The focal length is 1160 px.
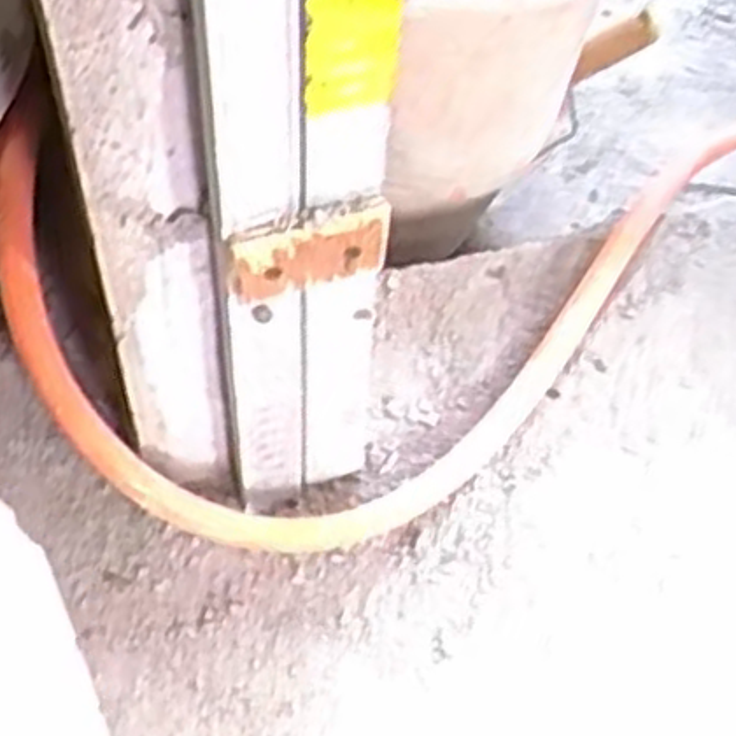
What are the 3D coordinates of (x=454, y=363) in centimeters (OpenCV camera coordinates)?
(5.5, -0.3, 74.4)

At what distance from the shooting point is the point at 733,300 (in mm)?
785

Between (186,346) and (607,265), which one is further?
(607,265)

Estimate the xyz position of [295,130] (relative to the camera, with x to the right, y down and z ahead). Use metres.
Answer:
(-0.028, -0.092, 0.450)

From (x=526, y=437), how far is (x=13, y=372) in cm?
32.1

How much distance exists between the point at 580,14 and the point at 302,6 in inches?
13.98

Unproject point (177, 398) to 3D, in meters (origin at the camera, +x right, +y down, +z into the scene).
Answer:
(-0.098, 0.016, 0.596)

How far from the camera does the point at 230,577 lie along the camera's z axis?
64.9cm

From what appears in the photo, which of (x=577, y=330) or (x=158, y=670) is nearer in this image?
(x=158, y=670)

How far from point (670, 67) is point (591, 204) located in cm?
20.4

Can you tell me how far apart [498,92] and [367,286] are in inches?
10.31

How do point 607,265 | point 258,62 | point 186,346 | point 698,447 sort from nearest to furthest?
point 258,62 < point 186,346 < point 698,447 < point 607,265

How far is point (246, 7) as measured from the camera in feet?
1.27

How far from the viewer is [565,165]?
1.09 metres

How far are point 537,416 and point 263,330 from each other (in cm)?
23.9

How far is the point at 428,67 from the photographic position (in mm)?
715

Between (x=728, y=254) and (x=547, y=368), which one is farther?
(x=728, y=254)

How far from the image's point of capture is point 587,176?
1088mm

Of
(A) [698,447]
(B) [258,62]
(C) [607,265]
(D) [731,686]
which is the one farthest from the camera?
(C) [607,265]

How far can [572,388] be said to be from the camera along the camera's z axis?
2.399 ft

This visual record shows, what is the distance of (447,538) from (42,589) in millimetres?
272

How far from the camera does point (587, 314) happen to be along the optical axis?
2.514 ft

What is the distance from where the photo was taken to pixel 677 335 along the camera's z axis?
763 millimetres
